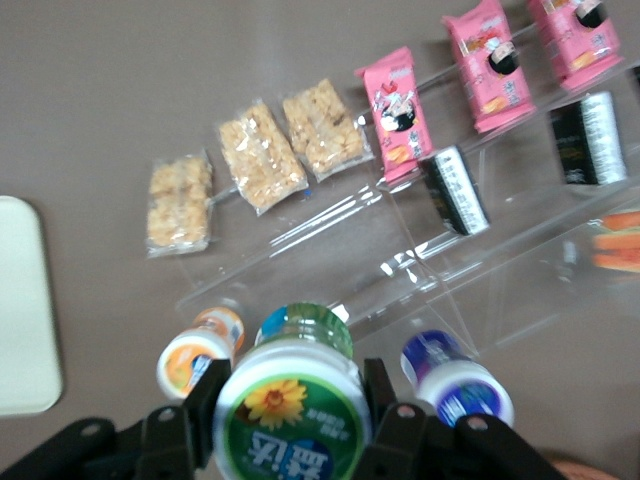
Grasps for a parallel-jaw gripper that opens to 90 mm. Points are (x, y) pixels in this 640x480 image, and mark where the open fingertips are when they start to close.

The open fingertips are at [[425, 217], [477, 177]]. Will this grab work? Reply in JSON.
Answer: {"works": true}

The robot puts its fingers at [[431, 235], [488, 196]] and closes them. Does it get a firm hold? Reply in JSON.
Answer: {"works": true}

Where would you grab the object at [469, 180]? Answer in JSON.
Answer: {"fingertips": [[410, 204], [487, 180]]}

